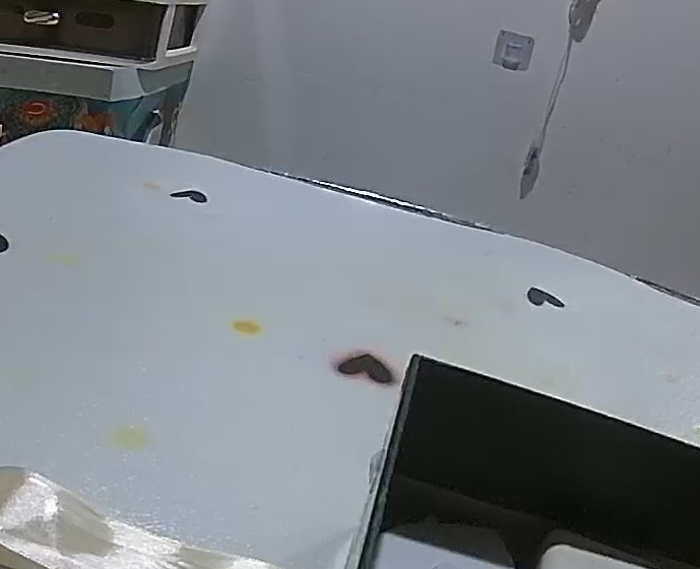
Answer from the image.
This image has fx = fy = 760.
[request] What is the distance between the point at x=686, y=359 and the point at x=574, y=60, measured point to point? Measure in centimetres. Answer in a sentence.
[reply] A straight line from the point at x=686, y=359 to the point at x=574, y=60 would be 76.4 cm long.
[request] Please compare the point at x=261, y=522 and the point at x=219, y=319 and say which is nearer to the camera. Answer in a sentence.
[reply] The nearer to the camera, of the point at x=261, y=522 and the point at x=219, y=319, is the point at x=261, y=522.
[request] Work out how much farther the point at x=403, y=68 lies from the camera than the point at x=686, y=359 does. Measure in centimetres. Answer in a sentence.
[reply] The additional distance from the camera to the point at x=403, y=68, beyond the point at x=686, y=359, is 67.4 cm.
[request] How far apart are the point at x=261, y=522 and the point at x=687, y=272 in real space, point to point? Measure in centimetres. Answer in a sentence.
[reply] The 3D distance between the point at x=261, y=522 and the point at x=687, y=272 comes to 115.1 cm.
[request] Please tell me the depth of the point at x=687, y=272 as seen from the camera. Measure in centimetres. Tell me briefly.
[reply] The camera depth at the point at x=687, y=272 is 121.9 cm.
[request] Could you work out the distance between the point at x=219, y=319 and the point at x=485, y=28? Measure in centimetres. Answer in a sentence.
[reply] A straight line from the point at x=219, y=319 to the point at x=485, y=28 would be 91.2 cm long.
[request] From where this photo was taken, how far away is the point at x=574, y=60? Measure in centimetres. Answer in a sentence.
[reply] From the viewpoint of this photo, the point at x=574, y=60 is 113.4 cm away.
